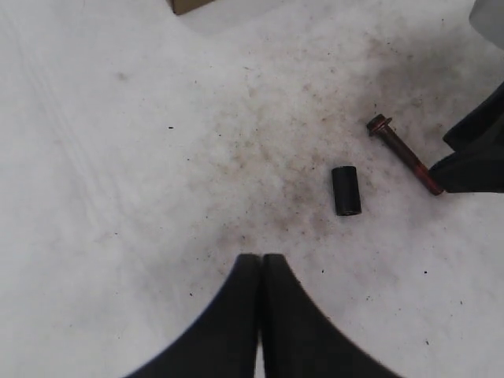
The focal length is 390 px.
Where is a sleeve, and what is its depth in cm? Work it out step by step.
Location: (346, 190)
Edge pixels: (343, 166), (349, 215)
Size in the image = √((349 − 343)² + (215 − 166)²) = 49 px
Actual size ≈ 3.5 cm
Distance = focal length × actual size / size in the image = 390 × 3.5 / 49 = 27.9 cm
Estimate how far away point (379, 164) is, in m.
0.298
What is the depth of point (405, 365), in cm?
26.3
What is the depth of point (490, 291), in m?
0.282
